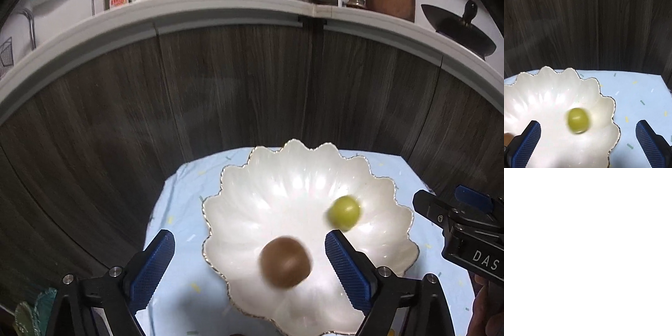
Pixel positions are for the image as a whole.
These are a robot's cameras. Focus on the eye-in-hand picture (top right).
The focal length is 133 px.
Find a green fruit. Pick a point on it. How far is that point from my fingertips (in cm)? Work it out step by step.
Where the fingertips would meet: pixel (589, 121), depth ≈ 12.9 cm
Green fruit: pixel (578, 120), depth ≈ 24.4 cm
Ahead = object depth - fingertip depth = 24.4 - 12.9 = 11.5 cm
Right of the fingertips ≈ -1.9 cm
Down from the fingertips ≈ 3.2 cm
Straight-line distance = √(ahead² + right² + down²) = √(11.5² + (-1.9)² + 3.2²) = 12.1 cm
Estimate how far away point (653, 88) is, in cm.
32.5
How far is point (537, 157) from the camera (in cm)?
21.5
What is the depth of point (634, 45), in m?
0.441
